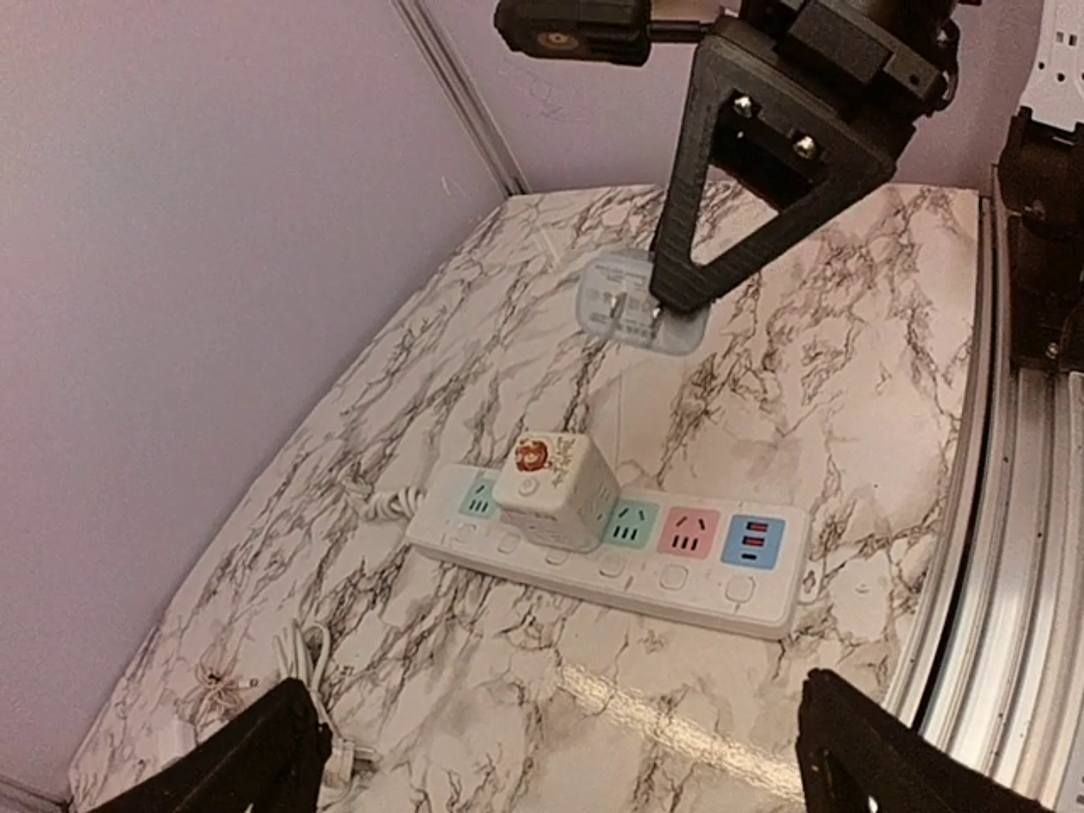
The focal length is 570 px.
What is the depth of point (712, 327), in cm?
49.9
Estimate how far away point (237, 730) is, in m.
0.071
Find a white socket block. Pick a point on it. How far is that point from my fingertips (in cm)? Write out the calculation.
Where the fingertips would meet: pixel (558, 715), depth ≈ 9.3 cm
White socket block: pixel (554, 490), depth ≈ 33.5 cm
Ahead = object depth − fingertip depth = 33.5 − 9.3 = 24.2 cm
Right of the fingertips ≈ 0.0 cm
Down from the fingertips ≈ -1.1 cm
Distance = √(ahead² + right² + down²) = √(24.2² + 0.0² + (-1.1)²) = 24.2 cm
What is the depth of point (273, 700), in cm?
8.1
